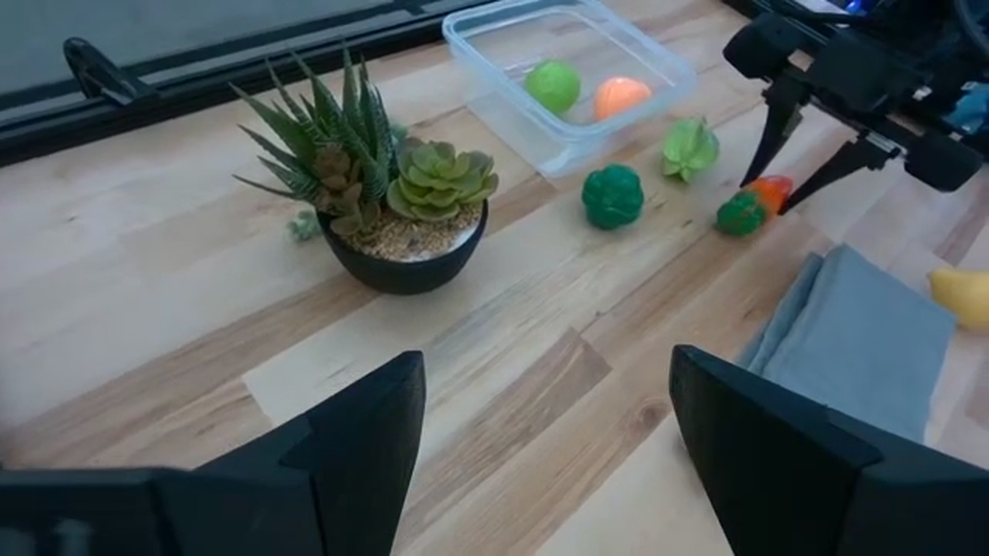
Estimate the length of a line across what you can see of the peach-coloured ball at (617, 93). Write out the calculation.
Real size ≈ 4.3 cm
Edges: (595, 104), (641, 83)
Apparent size = √((641 - 595)² + (104 - 83)²) = 51 px
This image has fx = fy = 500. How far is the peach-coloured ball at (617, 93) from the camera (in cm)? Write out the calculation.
Depth = focal length · real size / apparent size = 500 · 4.3 / 51 = 42.2 cm
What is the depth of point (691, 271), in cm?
39.1
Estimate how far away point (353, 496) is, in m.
0.07
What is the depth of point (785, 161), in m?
0.50
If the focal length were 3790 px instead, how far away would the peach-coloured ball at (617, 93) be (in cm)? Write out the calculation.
Depth = focal length · real size / apparent size = 3790 · 4.3 / 51 = 319.5 cm
